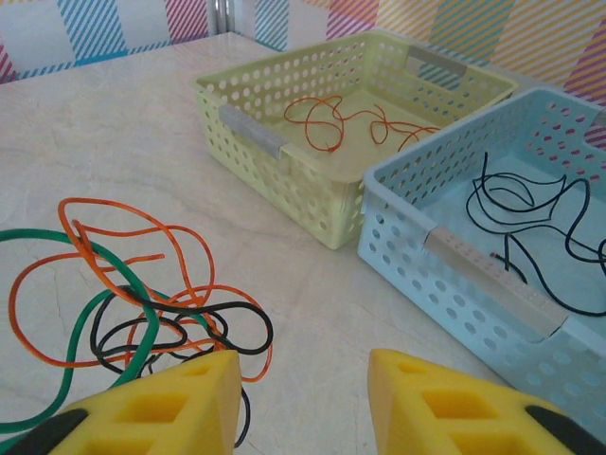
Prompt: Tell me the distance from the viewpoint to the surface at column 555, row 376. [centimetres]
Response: ~20.7 cm

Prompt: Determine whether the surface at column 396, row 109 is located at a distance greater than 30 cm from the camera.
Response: Yep

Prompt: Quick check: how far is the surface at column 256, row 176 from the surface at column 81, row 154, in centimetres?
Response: ~19.7 cm

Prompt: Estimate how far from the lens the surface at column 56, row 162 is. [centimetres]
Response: ~38.0 cm

